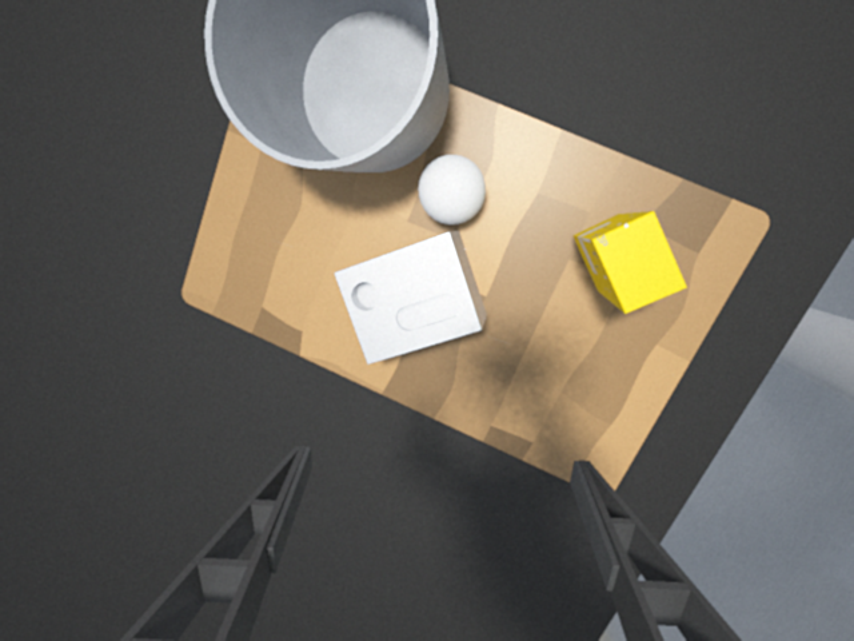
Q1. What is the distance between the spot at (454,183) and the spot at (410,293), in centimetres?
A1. ~8.3 cm.

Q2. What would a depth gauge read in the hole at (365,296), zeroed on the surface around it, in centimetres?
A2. ~1.5 cm.

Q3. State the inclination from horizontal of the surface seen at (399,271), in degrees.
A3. ~0°.

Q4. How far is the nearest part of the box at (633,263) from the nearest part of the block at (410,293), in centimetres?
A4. ~8.4 cm.

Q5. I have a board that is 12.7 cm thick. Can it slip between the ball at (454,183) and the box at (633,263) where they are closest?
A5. No.

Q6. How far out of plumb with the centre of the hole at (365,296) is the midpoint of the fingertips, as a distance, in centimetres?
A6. ~9.0 cm.

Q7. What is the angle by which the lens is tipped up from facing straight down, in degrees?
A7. ~15°.

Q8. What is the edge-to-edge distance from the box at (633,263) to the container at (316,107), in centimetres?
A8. ~12.5 cm.

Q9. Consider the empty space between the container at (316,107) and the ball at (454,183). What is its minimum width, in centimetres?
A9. ~1.3 cm.

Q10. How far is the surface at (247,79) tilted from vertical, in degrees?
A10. ~4°.

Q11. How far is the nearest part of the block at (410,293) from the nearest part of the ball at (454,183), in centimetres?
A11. ~0.5 cm.

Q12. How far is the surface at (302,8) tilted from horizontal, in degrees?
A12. ~85°.

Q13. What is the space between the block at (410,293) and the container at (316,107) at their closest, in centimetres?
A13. ~5.8 cm.

